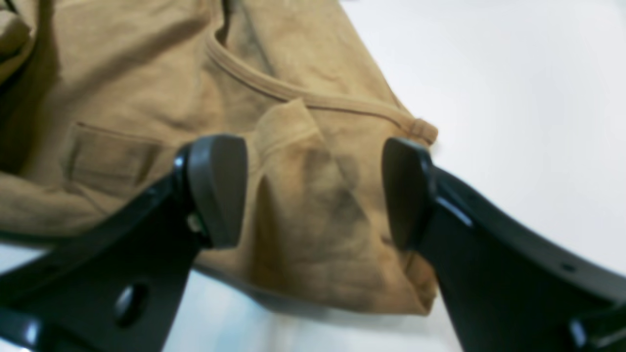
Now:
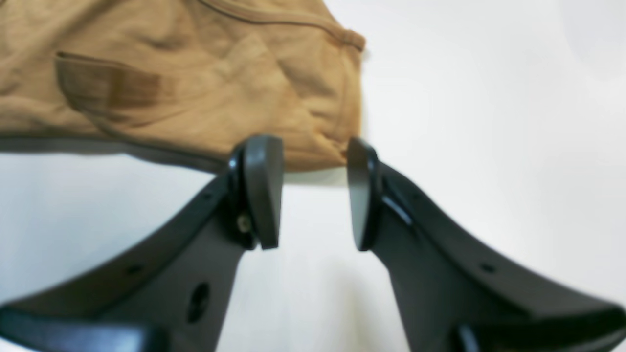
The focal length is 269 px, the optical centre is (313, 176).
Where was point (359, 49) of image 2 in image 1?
[429, 142]
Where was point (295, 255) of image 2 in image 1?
out of view
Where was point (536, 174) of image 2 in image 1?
out of view
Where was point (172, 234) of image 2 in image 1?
on the gripper
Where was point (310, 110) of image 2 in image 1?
[367, 228]
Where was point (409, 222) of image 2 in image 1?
on the gripper
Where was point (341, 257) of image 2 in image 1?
out of view
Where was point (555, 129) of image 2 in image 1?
out of view
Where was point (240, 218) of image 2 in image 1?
on the gripper
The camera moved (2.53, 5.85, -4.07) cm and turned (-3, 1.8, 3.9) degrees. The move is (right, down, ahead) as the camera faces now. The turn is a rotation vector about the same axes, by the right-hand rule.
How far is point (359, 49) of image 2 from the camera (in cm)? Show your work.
In image 1: (429, 142)
Lens distortion: small
With the camera's turn undone = (429, 142) rotated by (3, -1.8, -3.9) degrees = (417, 121)
Parallax in y = 121 − 49 = 72 px
Pixels from centre = 121 − 176 = -55 px
Depth = (focal length × move down − pixels from centre × move ahead) ÷ parallax = (269 × 5.85 − (-55) × (-4.07)) ÷ 72 = (1573.65 − 223.85) ÷ 72 = 1349.8 ÷ 72 = 18.7 cm
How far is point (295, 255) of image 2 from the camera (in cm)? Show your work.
In image 1: out of view, so can't triangulate
Depth ≈ 16.4 cm
